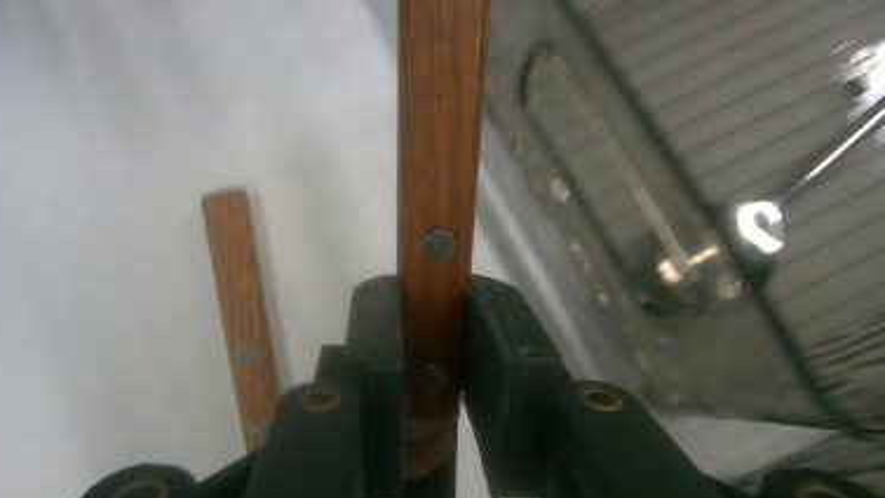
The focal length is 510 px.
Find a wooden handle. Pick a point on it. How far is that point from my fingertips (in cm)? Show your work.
Where the fingertips would meet: at (426, 311), depth ~ 11.2 cm
Wooden handle: at (226, 205), depth ~ 18.6 cm
Forward = object depth - fingertip depth = 18.6 - 11.2 = 7.4 cm
Right of the fingertips ~ -6.7 cm
Down from the fingertips ~ -3.4 cm
Total distance = sqrt(forward**2 + right**2 + down**2) = sqrt(7.4**2 + (-6.7)**2 + (-3.4)**2) = 10.5 cm
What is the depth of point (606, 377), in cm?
17.7
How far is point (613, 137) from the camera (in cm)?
12.6
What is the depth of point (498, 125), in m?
0.195
